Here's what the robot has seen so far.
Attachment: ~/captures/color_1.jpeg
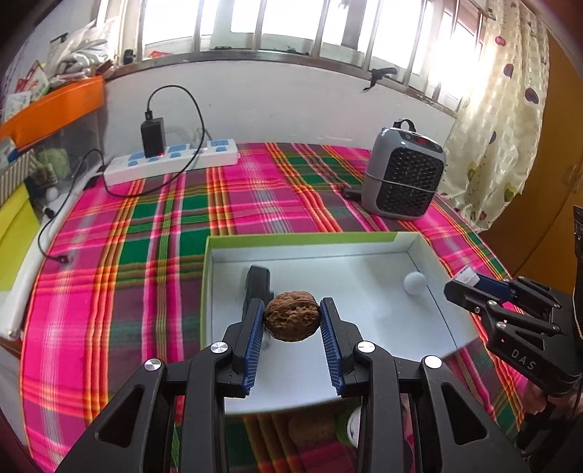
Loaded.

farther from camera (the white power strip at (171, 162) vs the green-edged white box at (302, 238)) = the white power strip
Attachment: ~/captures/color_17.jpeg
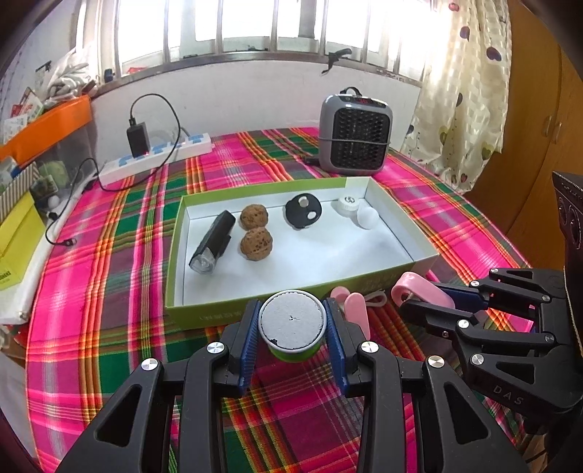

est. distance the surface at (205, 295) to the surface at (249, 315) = 10 centimetres
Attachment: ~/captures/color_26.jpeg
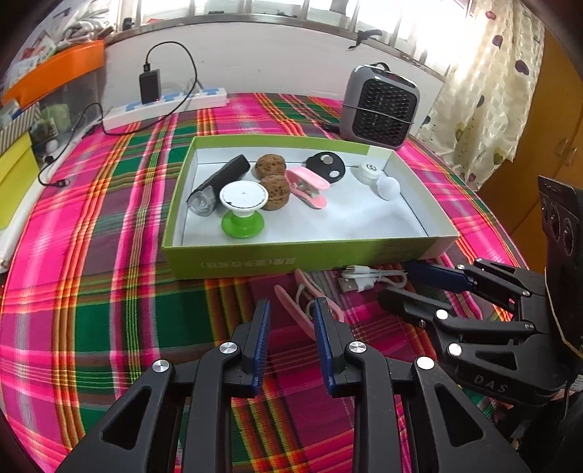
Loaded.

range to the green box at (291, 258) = 14 centimetres
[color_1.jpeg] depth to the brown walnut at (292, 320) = 11 centimetres
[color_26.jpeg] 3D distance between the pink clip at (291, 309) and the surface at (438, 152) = 82 centimetres
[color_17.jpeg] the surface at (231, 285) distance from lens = 19 centimetres
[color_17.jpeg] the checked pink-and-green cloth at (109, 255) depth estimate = 21 centimetres
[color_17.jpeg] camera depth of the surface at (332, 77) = 49 centimetres
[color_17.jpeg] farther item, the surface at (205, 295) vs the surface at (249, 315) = the surface at (205, 295)
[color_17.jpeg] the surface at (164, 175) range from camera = 34 centimetres
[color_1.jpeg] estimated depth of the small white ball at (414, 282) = 21 centimetres
